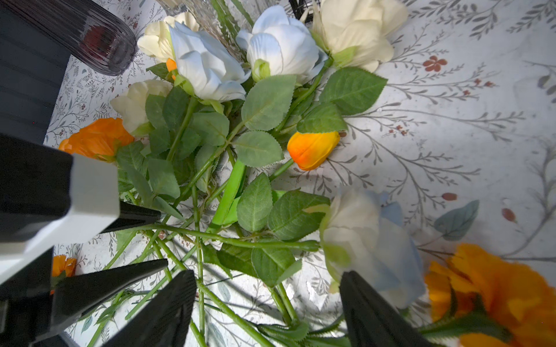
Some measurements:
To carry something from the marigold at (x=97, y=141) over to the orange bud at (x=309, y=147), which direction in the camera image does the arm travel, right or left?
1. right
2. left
1.
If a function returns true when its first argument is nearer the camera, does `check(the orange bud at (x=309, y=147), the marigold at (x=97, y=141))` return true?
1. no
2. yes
2.
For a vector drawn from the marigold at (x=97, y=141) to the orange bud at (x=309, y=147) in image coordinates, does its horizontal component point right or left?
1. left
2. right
2.
